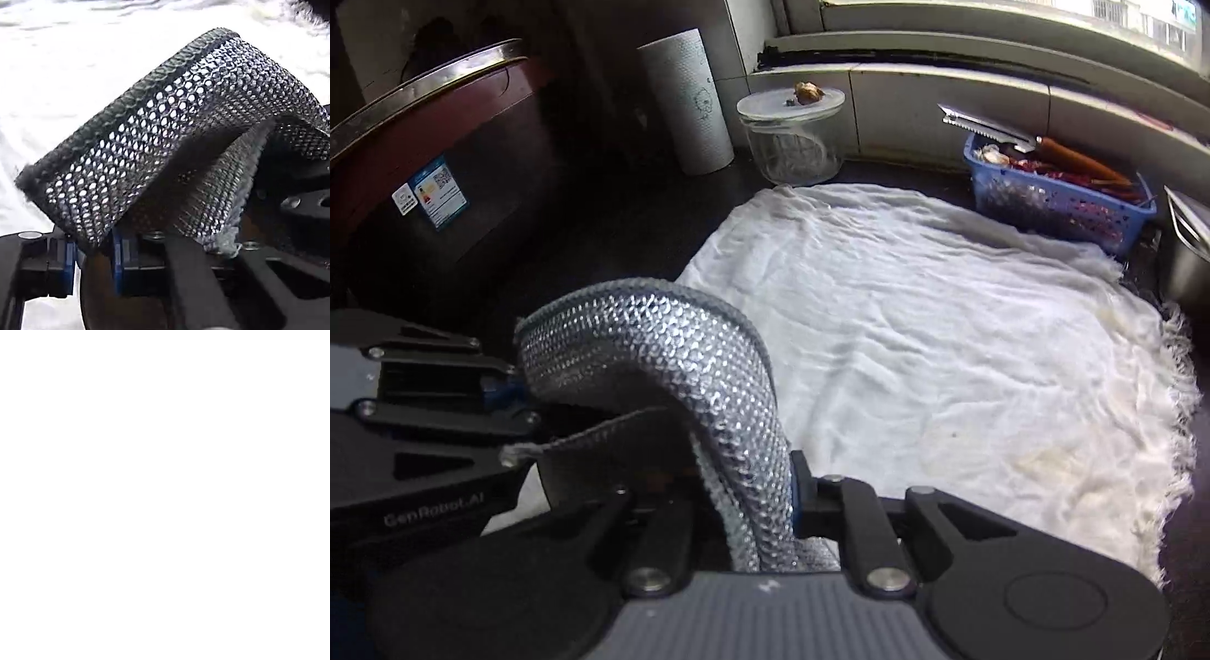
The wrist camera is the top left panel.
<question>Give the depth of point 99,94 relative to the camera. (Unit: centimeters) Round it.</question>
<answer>29 cm.</answer>
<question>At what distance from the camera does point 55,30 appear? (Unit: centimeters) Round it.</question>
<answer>32 cm.</answer>
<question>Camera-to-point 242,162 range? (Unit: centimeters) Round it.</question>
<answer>12 cm.</answer>
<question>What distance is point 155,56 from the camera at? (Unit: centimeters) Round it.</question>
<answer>32 cm.</answer>
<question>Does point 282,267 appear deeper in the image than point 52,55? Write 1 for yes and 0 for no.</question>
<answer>0</answer>
